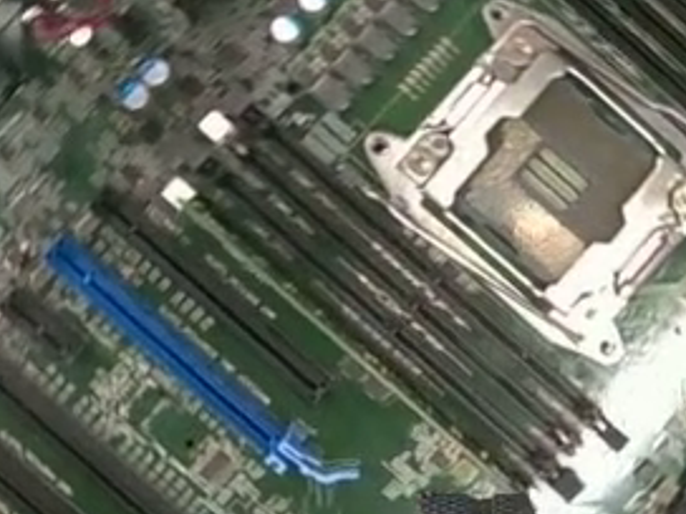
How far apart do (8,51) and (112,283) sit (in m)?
0.080

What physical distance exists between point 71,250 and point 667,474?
19.5 cm

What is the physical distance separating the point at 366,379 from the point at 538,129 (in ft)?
0.308

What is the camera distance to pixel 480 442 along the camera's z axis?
31.2 centimetres

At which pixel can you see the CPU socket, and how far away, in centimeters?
(546,172), 30.5 centimeters

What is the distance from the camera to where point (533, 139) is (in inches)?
11.93

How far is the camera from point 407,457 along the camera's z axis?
1.033 feet

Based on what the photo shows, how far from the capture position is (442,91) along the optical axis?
306 millimetres

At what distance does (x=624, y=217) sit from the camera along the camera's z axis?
0.303m

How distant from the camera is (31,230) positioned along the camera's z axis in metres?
0.316

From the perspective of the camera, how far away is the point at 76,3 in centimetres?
30.9

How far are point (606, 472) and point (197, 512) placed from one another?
0.416ft

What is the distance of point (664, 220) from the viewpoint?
30.2 cm

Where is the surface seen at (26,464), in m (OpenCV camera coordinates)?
(-0.096, 0.063, 0.320)

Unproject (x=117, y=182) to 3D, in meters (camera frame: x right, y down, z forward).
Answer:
(-0.069, -0.024, 0.313)
